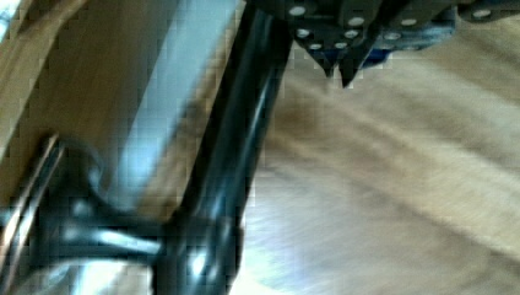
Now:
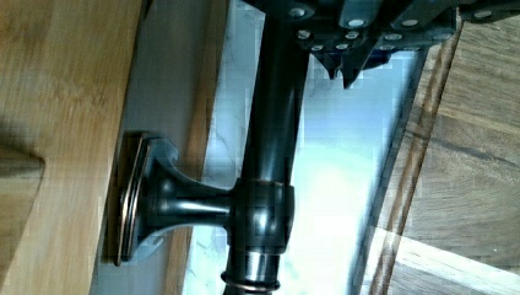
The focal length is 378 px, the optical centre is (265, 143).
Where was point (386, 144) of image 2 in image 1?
[170, 137]
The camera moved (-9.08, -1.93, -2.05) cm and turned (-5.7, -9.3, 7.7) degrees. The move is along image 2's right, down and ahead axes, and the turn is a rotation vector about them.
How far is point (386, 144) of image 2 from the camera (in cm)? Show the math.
Match in image 1: (170, 137)
Lens distortion: small
With the camera's turn undone = (170, 137) rotated by (5.7, 9.3, -7.7) degrees = (230, 108)
Disparity in x = 230 - 386 = -156 px
Pixels from centre = 230 - 265 = -35 px
Depth = (focal length * move right - pixels from centre * move ahead) / disparity = (378 * (-9.08) - (-35) * (-2.05)) / (-156) = (-3432.24 - 71.75) / (-156) = -3503.99 / (-156) = 22.5 cm
